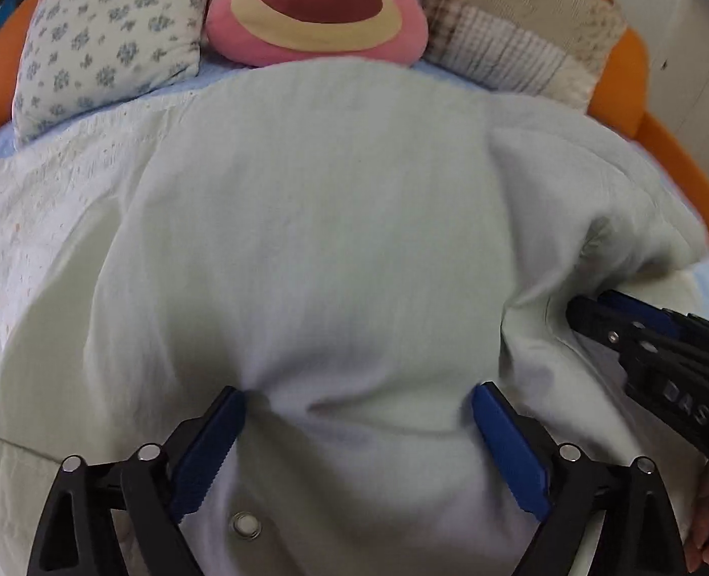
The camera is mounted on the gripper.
Of the spot at pixel (305, 95) and the spot at pixel (444, 520), which is a longer way from the camera?
the spot at pixel (305, 95)

Tell me if the spot at pixel (513, 260) is nearer to the camera than 9 centimetres. Answer yes or no.
no

Of the two, the spot at pixel (373, 560) and the spot at pixel (568, 191), which is closest to the camera?
the spot at pixel (373, 560)

Find the real distance, not the image one, between the spot at pixel (513, 260) and the spot at pixel (373, 560). (Unit: centimetres)
~13.1 centimetres

Give me the range from the camera to the spot at pixel (331, 458). (Unit: centimetres)
~9.8 centimetres

How far is the spot at pixel (280, 311) from me, looking through this camera? (Unit: centimetres)
~10.2 centimetres

